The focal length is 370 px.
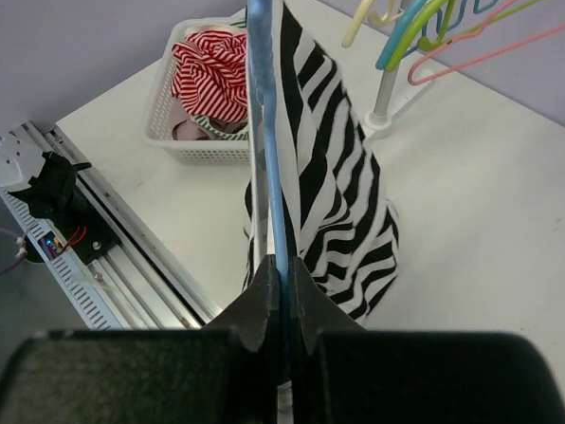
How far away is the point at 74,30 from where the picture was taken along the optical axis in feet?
2.529

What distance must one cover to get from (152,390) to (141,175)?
746mm

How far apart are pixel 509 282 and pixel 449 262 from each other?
92 millimetres

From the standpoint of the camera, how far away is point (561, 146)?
68.5 centimetres

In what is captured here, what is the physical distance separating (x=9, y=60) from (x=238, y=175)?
501 millimetres

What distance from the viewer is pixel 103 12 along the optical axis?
2.585 ft

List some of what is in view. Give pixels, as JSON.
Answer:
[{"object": "blue hanger", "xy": [264, 96]}]

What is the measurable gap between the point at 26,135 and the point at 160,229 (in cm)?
41.1

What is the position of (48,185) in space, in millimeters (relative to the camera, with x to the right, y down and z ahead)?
(-353, -40, 562)

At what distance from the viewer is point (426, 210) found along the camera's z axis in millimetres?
638

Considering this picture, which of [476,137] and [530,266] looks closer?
[530,266]

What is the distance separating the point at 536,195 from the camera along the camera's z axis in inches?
25.06

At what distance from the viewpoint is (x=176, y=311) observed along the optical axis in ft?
1.912

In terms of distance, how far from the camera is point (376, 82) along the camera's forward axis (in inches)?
31.61

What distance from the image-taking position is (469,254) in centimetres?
59.1

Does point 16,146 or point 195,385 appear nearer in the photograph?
point 195,385

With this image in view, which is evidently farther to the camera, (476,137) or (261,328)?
(476,137)

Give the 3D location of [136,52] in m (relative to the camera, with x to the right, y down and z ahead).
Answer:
(-0.353, -0.384, 0.897)
